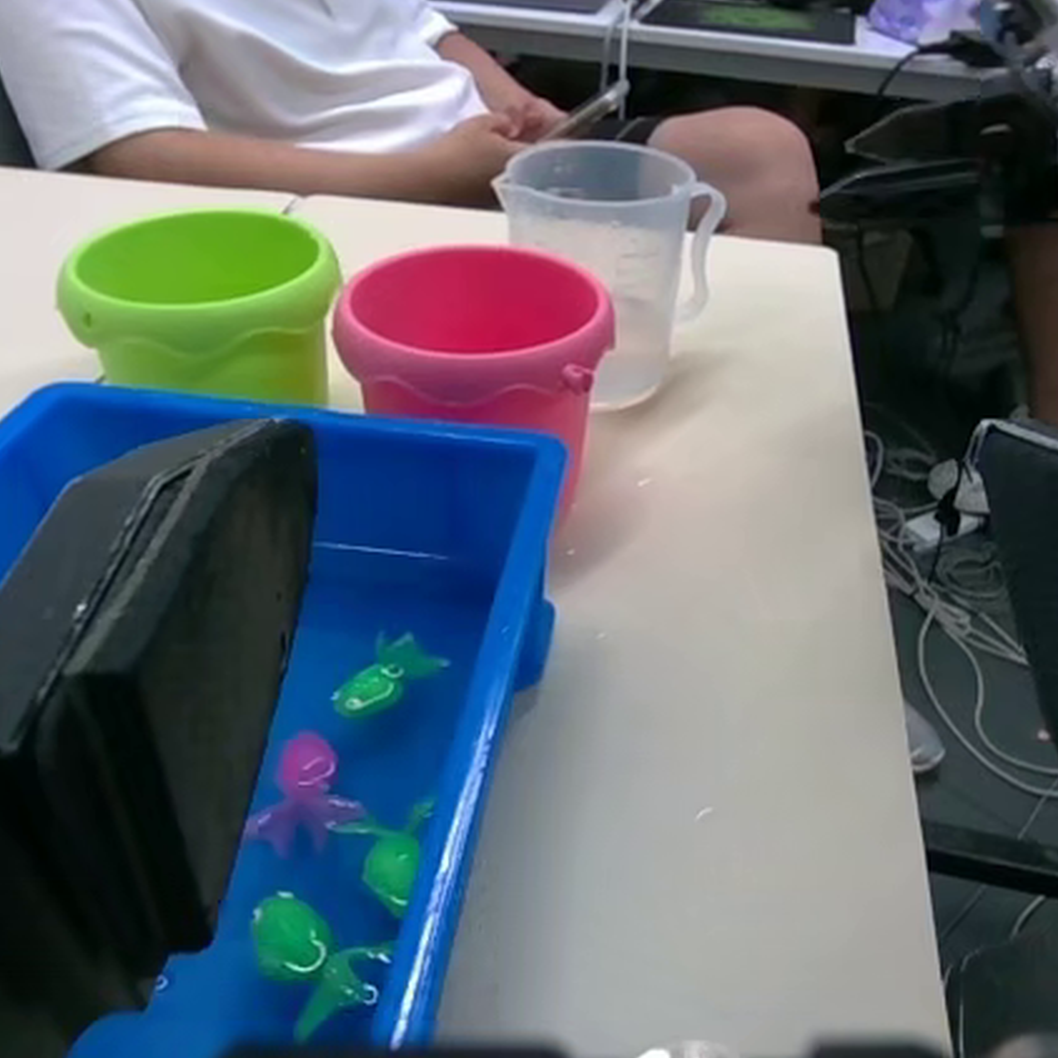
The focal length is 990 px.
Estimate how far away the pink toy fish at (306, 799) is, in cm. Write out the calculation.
Physical span ≈ 2.5 cm
Endpoints: (276, 784), (350, 821)
Span in the image = sqrt((350 - 276)^2 + (821 - 784)^2) = 83 px
Depth = focal length * physical span / span in the image = 990 * 2.5 / 83 = 29.8 cm
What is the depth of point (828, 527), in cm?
43.3
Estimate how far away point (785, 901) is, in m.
0.290
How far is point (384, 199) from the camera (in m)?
0.911
